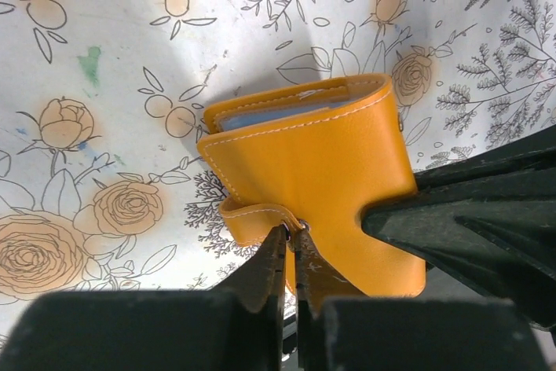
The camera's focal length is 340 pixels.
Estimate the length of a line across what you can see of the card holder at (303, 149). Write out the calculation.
Actual size ≈ 7.8 cm
Edge pixels: (223, 217), (413, 179)
Size in the image = √((413 − 223)² + (217 − 179)²) = 194 px
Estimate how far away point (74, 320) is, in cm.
3.2
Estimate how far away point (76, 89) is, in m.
0.115
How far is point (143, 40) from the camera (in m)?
0.117
